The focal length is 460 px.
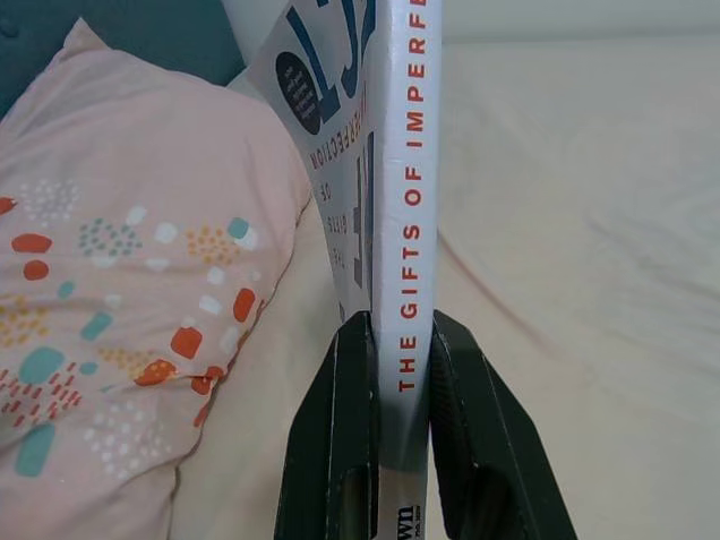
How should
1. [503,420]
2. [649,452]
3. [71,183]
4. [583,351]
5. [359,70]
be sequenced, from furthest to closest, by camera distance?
[71,183] > [583,351] > [649,452] > [359,70] > [503,420]

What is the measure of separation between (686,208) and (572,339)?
0.218 meters

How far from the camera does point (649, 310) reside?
42.9 cm

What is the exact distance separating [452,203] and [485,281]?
0.127 m

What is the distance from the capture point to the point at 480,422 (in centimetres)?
7.1

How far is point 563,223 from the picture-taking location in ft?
1.686

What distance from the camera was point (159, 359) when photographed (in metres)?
0.400

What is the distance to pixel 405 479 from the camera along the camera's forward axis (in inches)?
3.65

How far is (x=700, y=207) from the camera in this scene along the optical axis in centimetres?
49.3

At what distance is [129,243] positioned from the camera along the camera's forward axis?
44.5 centimetres

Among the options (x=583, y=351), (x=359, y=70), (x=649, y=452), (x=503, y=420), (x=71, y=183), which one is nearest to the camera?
(x=503, y=420)

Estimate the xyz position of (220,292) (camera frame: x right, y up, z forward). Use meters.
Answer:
(-0.142, -0.023, 0.462)

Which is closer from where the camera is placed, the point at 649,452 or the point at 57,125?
the point at 649,452

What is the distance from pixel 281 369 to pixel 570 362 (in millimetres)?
275

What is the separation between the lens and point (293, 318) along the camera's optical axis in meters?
0.503

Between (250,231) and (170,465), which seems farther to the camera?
(250,231)

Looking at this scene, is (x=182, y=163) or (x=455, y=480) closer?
(x=455, y=480)

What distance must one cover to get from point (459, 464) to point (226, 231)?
0.461m

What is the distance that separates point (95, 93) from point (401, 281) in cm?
61.7

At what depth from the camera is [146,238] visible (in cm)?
45.4

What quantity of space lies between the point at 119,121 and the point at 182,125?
0.230 ft

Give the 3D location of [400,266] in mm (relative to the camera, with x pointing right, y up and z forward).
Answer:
(8, 1, 88)

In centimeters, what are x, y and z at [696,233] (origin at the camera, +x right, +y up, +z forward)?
(35.0, 3.8, 47.3)
